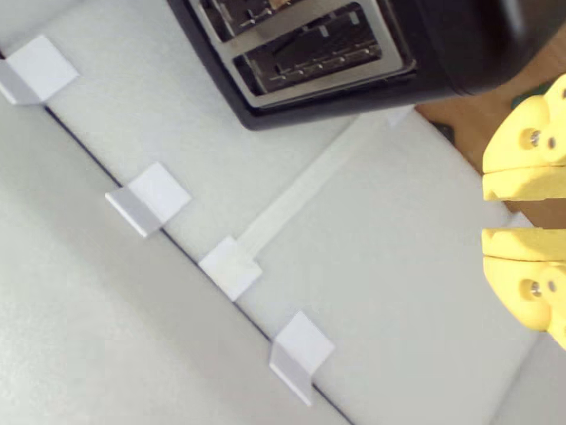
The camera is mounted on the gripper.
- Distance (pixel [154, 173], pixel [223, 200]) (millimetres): 97
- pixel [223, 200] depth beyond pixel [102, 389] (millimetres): 223
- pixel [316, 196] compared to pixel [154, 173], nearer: pixel [154, 173]
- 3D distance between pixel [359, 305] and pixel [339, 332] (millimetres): 50
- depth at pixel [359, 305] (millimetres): 650
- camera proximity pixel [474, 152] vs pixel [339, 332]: pixel [339, 332]
